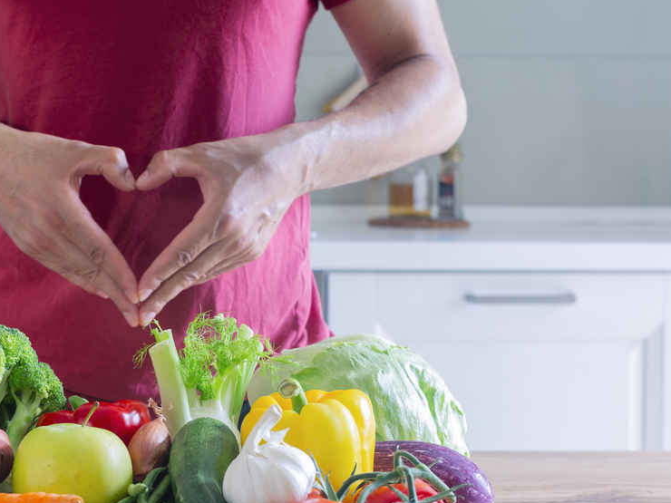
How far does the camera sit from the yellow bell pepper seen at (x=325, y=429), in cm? 107.8 cm.
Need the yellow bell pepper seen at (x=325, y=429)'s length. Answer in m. 0.091 m.
